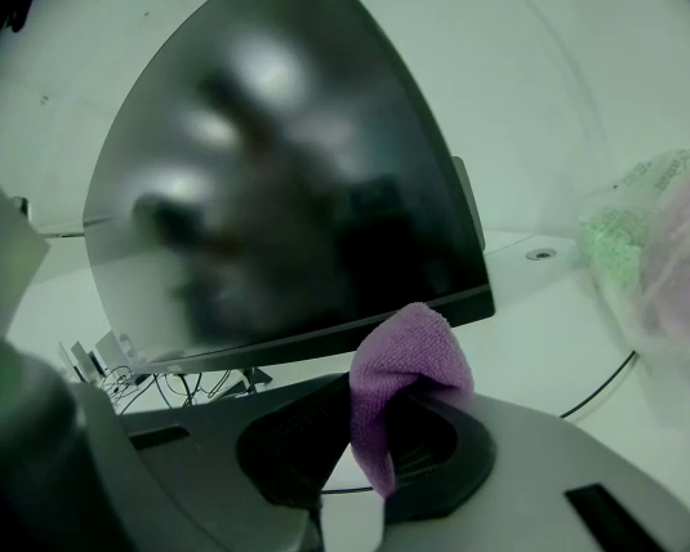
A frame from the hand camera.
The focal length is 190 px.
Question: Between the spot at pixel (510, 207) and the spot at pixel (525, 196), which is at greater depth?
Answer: spot at pixel (510, 207)

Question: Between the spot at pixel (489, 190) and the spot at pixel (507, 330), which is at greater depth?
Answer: spot at pixel (489, 190)

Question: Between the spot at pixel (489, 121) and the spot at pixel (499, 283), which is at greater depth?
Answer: spot at pixel (489, 121)

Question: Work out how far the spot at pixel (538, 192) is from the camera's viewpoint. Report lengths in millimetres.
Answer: 387

